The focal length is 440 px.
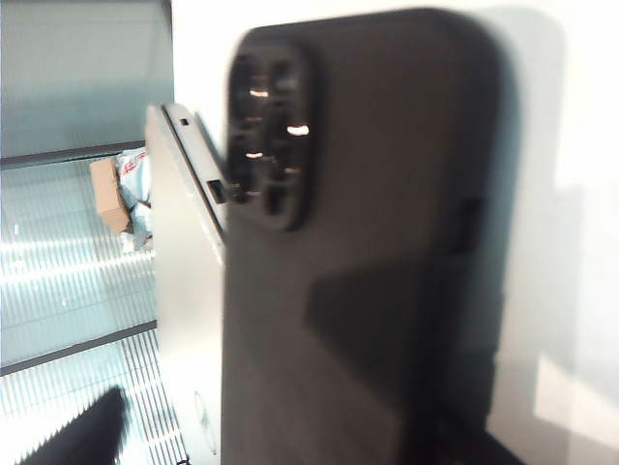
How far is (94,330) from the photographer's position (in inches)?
82.86

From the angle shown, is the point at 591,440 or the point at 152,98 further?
the point at 152,98

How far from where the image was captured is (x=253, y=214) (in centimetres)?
11.5

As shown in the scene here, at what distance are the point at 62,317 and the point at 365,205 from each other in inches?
92.93

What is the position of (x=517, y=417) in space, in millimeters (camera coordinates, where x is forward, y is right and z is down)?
(82, 37, 34)

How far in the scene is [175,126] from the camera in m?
0.207

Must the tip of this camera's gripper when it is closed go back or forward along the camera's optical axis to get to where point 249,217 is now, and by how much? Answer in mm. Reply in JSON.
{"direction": "forward", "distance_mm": 22}

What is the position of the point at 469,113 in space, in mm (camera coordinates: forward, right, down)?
(64, 22, -17)

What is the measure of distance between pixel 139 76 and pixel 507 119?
271.5cm

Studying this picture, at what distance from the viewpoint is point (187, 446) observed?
39.9 cm

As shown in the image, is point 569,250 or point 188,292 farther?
point 188,292

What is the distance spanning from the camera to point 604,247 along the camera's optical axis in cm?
6.2

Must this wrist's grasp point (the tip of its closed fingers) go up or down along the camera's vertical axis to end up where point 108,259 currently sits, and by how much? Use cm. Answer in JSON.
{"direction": "down", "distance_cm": 10.3}

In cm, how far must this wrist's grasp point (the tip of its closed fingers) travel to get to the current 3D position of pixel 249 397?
4.8

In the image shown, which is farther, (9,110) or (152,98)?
(152,98)

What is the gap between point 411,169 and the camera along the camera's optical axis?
72mm

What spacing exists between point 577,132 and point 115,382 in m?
2.357

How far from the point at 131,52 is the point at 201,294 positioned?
266.2cm

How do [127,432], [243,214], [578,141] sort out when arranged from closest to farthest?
[578,141] → [243,214] → [127,432]

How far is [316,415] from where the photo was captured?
4.25 inches

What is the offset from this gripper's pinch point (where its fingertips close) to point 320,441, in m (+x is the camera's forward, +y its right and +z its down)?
(0.012, 0.010, 0.014)

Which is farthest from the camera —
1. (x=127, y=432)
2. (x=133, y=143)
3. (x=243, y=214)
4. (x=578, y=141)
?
(x=133, y=143)

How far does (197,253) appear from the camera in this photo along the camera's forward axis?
0.639 feet

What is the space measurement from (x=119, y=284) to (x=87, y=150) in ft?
2.316

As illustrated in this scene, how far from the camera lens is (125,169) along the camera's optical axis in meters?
1.507

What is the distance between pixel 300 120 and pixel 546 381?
6.7 cm

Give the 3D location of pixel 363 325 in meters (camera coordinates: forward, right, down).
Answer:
(0.088, 0.010, 0.019)
